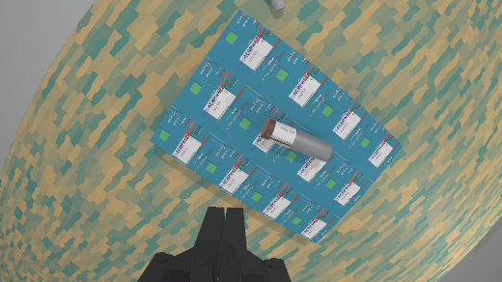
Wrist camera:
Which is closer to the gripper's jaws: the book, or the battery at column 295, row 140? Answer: battery
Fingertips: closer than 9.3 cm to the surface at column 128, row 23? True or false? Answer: false
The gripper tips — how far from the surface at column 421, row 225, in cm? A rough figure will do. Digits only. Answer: 35
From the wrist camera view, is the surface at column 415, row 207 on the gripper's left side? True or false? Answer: false
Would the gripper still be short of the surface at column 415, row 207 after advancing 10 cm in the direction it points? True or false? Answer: true
